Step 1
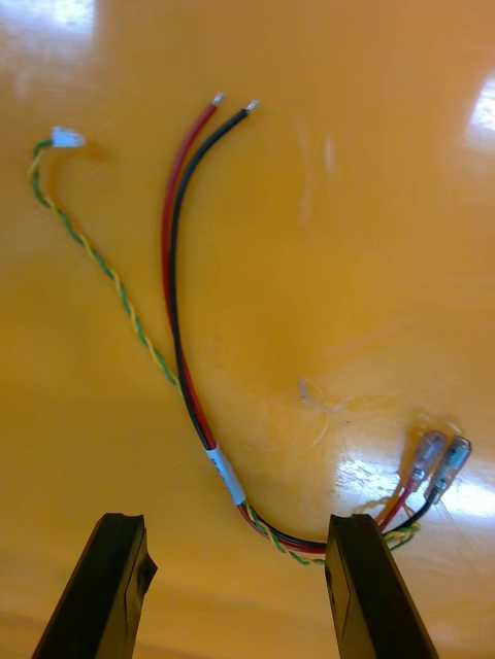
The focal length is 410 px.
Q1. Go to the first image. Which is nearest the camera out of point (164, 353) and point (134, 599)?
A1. Point (134, 599)

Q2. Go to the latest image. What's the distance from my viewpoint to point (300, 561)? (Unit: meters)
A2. About 0.148 m

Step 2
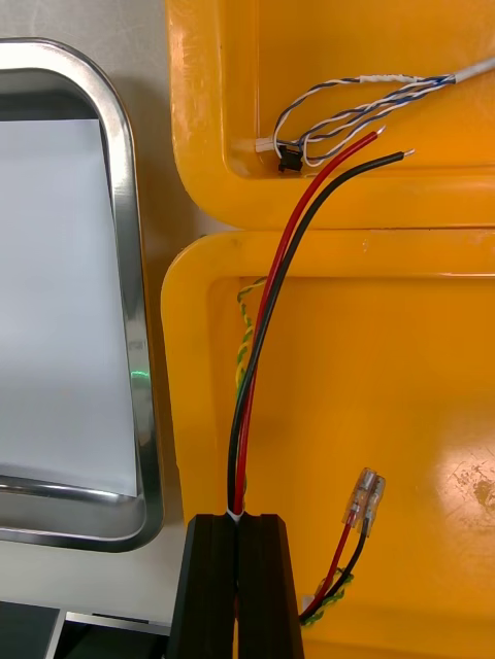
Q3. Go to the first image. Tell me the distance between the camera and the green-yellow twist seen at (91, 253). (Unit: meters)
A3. About 0.111 m

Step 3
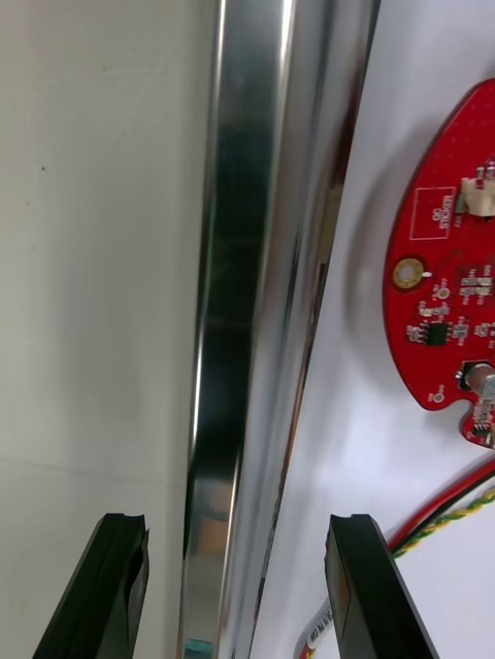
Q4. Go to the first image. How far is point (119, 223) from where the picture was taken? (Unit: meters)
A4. About 0.107 m

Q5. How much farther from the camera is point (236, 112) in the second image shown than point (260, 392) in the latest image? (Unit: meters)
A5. 0.057 m

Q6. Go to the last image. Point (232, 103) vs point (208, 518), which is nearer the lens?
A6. Point (232, 103)

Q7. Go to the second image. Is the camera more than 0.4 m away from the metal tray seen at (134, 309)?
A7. No

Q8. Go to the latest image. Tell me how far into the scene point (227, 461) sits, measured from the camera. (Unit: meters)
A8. About 0.082 m

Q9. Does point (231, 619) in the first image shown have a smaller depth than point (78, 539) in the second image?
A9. Yes

